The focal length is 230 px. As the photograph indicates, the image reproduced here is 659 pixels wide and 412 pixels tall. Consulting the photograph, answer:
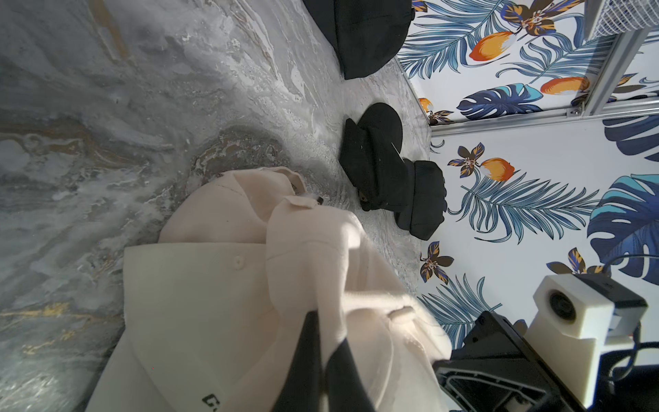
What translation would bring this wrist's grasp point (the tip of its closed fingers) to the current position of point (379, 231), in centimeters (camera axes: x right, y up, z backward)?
(12.0, -2.4, -41.2)

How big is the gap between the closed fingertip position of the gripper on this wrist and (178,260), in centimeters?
12.3

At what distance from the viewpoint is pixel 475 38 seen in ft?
1.691

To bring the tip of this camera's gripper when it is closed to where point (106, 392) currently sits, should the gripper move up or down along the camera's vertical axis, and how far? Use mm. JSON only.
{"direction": "down", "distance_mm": 73}

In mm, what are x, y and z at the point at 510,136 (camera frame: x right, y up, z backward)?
(609, 178, -755)

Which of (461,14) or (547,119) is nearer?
(461,14)

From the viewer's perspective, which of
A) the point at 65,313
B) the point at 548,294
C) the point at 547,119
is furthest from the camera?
the point at 547,119

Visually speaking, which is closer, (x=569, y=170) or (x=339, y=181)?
(x=339, y=181)

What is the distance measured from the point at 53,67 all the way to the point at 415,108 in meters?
0.707

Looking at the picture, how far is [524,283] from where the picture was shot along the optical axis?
652 mm

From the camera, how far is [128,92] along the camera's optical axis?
16.8 cm

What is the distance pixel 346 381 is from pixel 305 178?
26.8cm

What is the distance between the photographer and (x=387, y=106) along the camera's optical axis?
1.554 ft

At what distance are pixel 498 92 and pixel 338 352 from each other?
0.833 m

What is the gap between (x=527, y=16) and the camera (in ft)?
1.473

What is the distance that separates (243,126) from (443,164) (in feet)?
2.679

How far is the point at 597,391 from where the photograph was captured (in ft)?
0.545

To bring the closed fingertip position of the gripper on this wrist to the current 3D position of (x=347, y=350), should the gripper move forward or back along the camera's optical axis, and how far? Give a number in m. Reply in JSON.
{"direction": "back", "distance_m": 0.023}

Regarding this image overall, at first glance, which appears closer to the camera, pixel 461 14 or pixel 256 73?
pixel 256 73

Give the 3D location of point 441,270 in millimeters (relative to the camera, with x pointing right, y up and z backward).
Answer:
(398, -241, -783)

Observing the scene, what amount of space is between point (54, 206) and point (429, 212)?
64.7 centimetres

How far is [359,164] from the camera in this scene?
1.225 ft

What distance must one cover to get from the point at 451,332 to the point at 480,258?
0.238m

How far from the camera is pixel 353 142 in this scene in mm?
372

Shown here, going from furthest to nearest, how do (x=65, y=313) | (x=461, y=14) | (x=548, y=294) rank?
1. (x=461, y=14)
2. (x=548, y=294)
3. (x=65, y=313)

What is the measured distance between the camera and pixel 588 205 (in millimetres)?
612

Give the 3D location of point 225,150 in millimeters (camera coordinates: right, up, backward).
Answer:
(-98, 41, -228)
